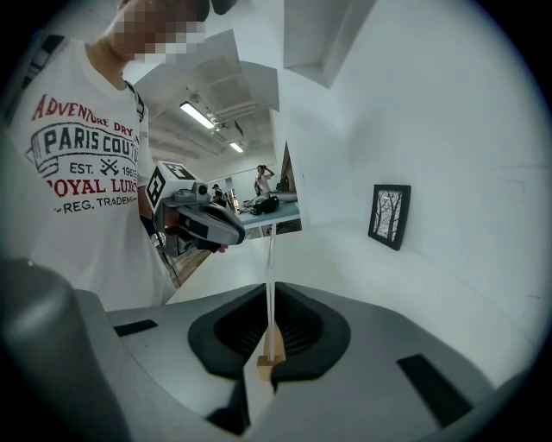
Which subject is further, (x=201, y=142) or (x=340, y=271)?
(x=201, y=142)

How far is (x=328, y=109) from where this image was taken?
0.405 meters

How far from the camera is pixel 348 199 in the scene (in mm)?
488

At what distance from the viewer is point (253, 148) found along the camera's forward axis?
4.396 metres

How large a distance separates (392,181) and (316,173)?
0.266 metres

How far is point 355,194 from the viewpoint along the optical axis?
453 mm

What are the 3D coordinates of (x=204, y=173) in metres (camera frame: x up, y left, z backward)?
(1.782, 2.728, -4.646)

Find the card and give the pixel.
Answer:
(269, 260)

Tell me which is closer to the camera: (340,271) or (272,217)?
(340,271)

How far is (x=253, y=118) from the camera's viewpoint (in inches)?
118.24

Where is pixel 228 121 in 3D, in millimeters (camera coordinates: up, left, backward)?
(2356, 1086, -2621)

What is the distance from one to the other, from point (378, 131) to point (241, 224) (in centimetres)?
41.0

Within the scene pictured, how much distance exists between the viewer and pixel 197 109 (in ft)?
6.141

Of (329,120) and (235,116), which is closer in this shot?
(329,120)

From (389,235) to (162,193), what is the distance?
1.573ft

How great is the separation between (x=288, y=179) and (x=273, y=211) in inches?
67.25

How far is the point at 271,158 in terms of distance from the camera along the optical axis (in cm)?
445.7

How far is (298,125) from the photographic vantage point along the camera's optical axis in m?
0.436
